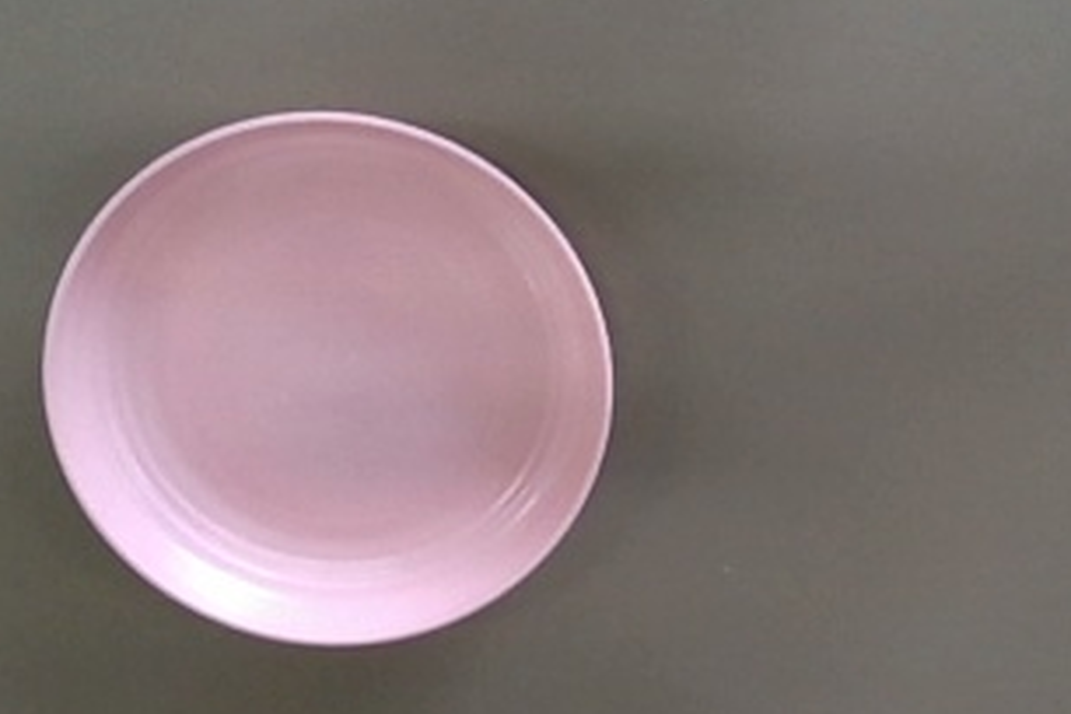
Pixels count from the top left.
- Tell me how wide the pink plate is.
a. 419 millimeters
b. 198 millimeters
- b
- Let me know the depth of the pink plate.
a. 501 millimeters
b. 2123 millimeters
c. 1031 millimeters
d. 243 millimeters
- a
